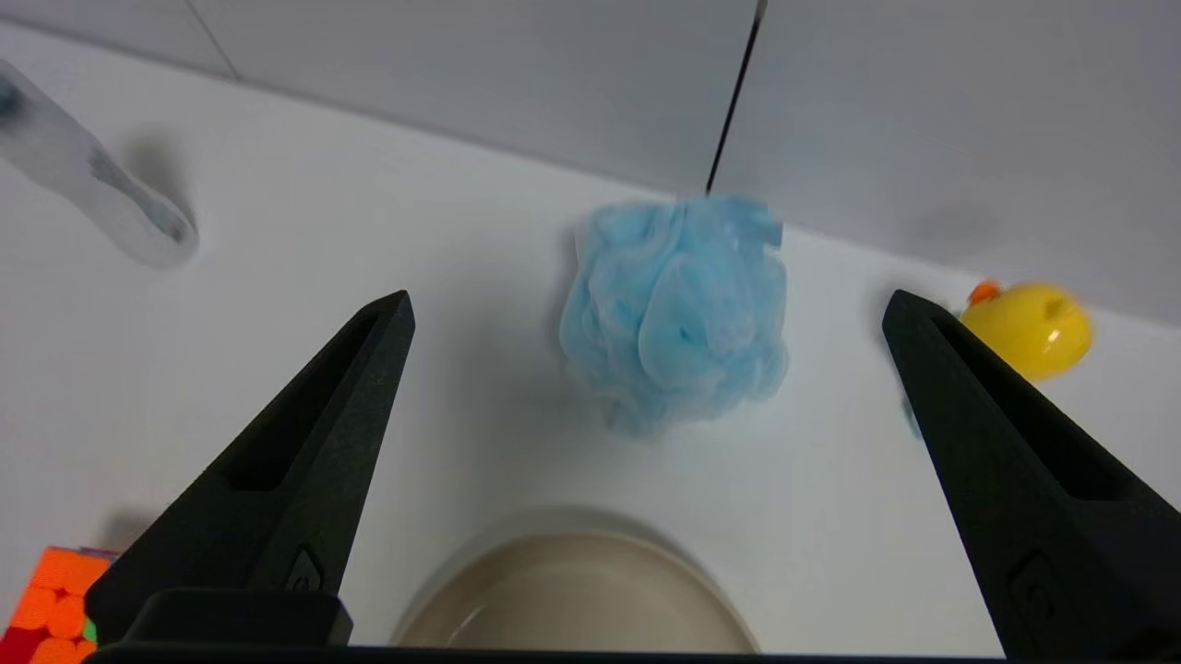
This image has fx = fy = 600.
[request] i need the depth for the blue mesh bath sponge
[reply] about 0.320m
